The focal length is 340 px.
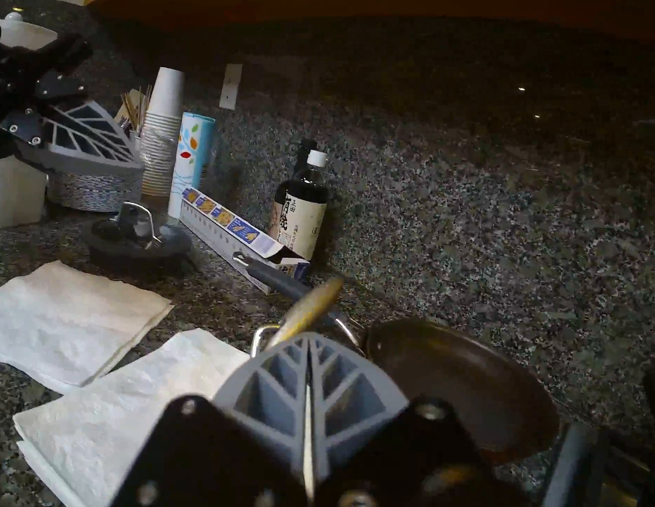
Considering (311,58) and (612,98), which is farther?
(311,58)

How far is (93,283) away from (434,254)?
0.460m

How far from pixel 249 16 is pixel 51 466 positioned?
2.824ft

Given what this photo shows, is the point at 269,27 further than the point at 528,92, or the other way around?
the point at 269,27

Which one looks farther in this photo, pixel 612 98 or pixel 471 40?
pixel 471 40

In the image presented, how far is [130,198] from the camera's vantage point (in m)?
0.608

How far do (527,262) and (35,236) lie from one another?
682 mm

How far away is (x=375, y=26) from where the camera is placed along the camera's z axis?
0.542m

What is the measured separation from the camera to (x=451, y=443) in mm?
65

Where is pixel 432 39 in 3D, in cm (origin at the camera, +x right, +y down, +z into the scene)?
(16.2, -32.3, 48.4)

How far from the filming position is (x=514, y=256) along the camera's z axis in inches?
17.48

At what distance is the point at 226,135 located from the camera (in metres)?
0.824

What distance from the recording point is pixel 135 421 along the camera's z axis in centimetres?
18.1

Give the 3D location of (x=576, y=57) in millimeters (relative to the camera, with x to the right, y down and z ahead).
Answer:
(312, -242, 368)

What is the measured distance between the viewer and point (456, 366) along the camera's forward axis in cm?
39.8

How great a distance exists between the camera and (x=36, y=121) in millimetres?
173

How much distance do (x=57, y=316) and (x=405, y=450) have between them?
0.360 m

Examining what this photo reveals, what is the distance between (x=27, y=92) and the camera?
175 mm

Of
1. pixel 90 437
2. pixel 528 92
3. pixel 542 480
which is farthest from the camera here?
pixel 528 92

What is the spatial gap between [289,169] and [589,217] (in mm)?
520

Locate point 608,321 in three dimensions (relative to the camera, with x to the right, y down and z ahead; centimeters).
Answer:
(34.0, 8.2, 37.4)

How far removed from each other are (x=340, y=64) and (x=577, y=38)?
0.380 meters

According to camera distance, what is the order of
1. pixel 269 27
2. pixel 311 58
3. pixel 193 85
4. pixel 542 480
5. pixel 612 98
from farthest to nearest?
pixel 193 85
pixel 269 27
pixel 311 58
pixel 612 98
pixel 542 480
